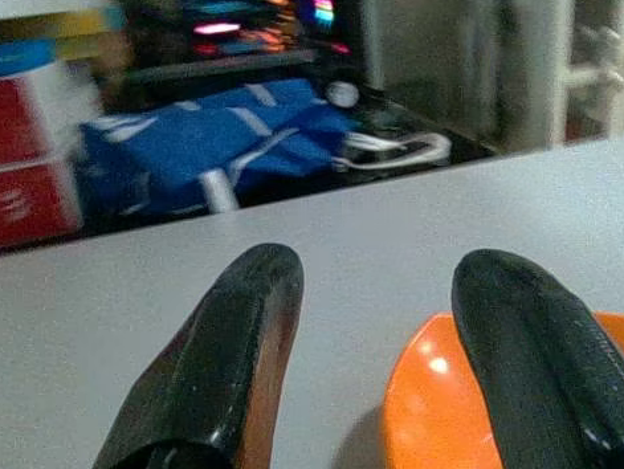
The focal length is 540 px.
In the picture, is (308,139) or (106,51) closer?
(308,139)

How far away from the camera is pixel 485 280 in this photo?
86 mm

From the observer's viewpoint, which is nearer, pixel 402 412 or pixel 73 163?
pixel 402 412

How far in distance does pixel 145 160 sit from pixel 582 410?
2.263 ft

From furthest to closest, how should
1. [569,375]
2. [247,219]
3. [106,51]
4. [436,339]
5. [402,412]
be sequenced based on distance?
[106,51]
[247,219]
[436,339]
[402,412]
[569,375]

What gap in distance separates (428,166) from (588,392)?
78.8 centimetres

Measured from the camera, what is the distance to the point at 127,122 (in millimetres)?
725

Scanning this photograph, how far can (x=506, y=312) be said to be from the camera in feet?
0.249

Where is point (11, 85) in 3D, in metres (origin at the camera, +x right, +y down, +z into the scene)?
(-0.360, -0.179, 0.650)

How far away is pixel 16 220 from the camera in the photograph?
27.96 inches

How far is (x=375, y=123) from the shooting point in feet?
3.088

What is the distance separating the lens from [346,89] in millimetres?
1000

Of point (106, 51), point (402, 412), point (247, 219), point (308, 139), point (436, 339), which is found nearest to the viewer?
point (402, 412)

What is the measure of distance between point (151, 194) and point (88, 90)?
1.014 ft

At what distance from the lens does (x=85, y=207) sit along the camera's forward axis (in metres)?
0.753

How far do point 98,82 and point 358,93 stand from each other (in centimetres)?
48.3

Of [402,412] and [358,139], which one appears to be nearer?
[402,412]

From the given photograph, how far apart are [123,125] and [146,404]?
0.713 m

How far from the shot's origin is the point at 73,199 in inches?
28.76

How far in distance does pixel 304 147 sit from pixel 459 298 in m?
0.692

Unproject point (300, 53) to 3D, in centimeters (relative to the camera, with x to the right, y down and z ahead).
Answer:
(-2.2, -36.5, 106.7)

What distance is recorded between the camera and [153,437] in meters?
0.060

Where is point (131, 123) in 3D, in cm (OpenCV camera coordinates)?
(-24.0, -14.9, 72.1)
